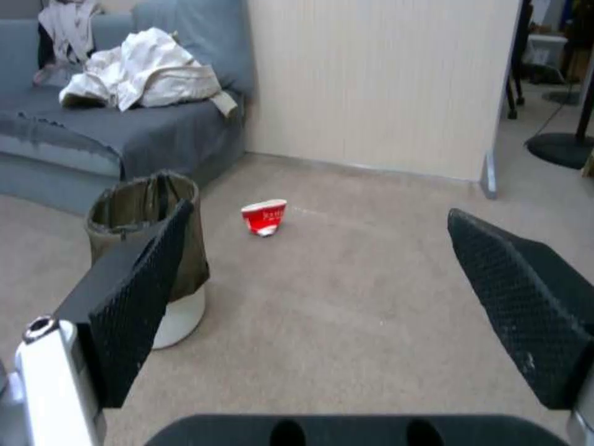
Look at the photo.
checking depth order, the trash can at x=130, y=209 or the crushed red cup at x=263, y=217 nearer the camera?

That would be the trash can.

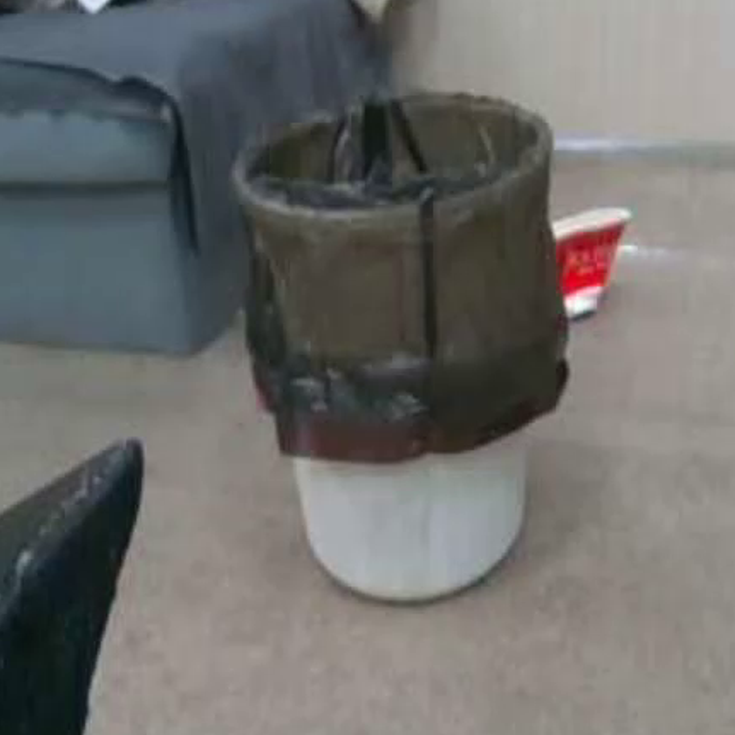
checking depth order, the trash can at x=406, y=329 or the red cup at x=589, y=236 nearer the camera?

That would be the trash can.

